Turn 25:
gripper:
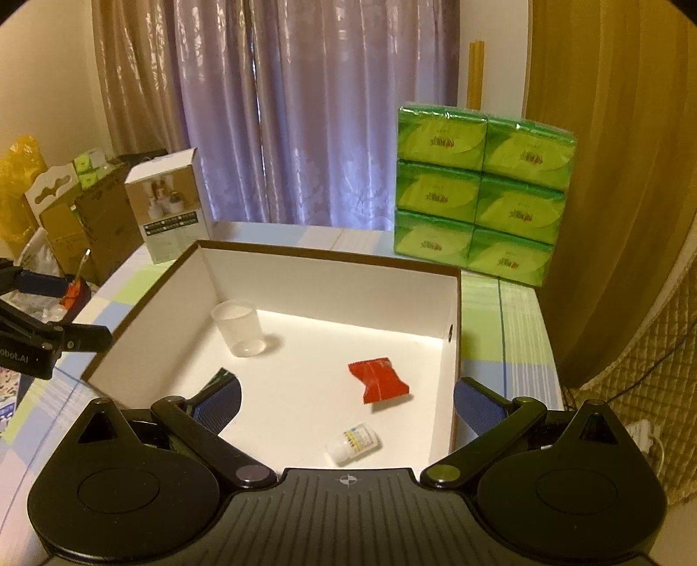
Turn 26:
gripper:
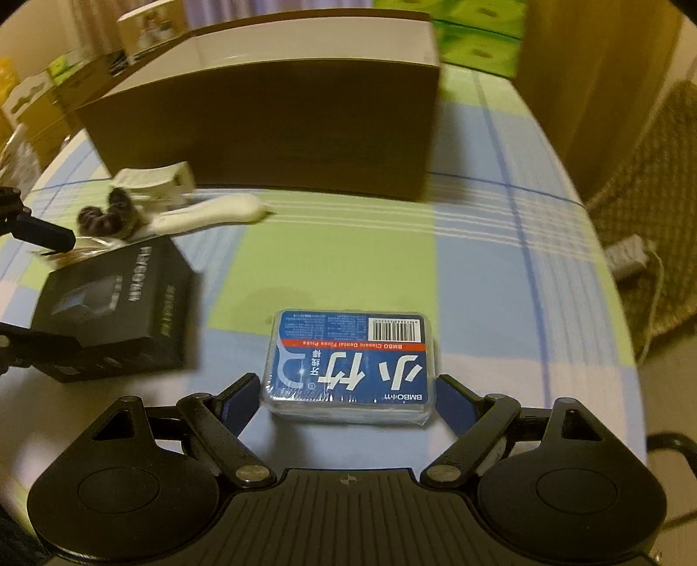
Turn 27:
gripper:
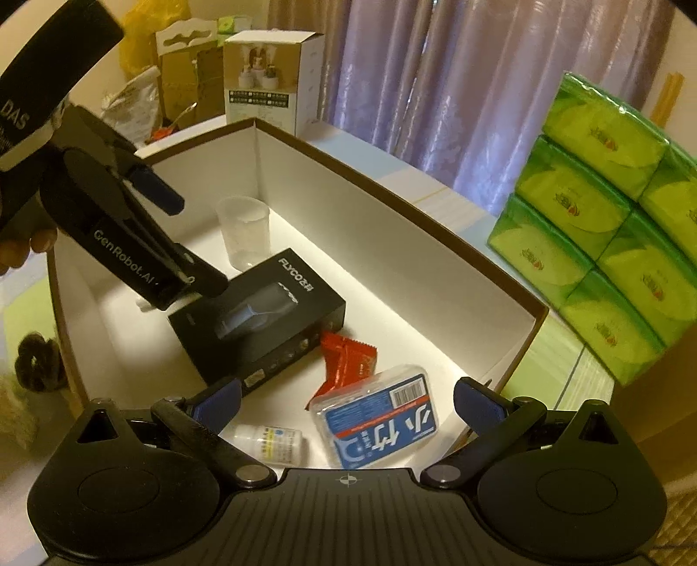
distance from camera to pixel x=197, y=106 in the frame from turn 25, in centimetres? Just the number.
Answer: 101.8
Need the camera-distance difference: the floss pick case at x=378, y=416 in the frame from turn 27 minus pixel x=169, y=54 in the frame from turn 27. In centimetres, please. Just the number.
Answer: -57.0
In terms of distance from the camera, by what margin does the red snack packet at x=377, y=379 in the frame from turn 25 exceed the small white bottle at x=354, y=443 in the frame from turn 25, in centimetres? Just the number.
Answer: 5.1
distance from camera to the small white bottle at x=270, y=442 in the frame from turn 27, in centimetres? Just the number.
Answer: 20.0
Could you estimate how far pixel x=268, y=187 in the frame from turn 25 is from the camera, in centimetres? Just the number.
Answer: 123.3
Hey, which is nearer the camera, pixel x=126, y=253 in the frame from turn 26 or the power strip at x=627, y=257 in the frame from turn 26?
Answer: pixel x=126, y=253 in the frame from turn 26
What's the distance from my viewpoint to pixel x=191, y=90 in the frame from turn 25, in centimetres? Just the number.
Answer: 96.1
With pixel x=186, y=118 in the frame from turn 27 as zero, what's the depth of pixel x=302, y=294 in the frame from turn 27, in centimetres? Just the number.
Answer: -66.4
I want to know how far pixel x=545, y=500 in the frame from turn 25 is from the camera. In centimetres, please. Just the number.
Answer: 4.3
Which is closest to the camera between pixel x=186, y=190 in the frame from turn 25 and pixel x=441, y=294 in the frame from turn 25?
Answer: pixel x=441, y=294 in the frame from turn 25
